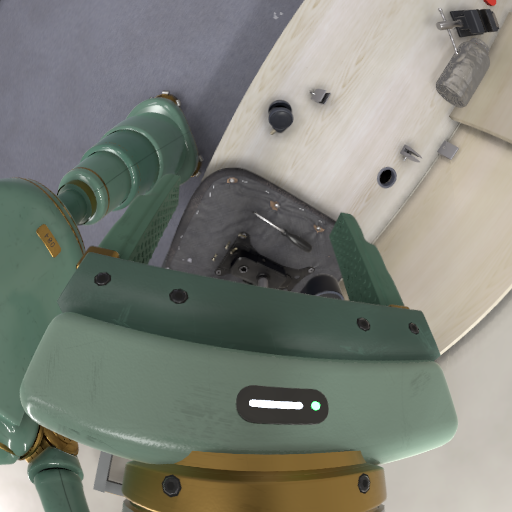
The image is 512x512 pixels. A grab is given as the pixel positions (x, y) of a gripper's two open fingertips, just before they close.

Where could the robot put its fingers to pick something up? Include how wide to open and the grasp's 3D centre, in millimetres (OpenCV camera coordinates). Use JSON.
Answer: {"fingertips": [[310, 86], [326, 103]], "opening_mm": 59, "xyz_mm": [152, -392, 528]}

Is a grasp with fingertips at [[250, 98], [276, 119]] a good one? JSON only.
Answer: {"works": false, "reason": "finger_hits_object"}

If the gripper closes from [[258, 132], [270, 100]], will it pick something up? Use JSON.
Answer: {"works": false, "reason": "slips"}

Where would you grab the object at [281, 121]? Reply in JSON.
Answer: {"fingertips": [[270, 130], [290, 107]]}

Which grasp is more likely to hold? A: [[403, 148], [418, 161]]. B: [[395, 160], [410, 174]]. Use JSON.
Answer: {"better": "A", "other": "misses"}

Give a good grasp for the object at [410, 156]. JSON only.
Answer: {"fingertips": [[407, 161], [413, 145]]}

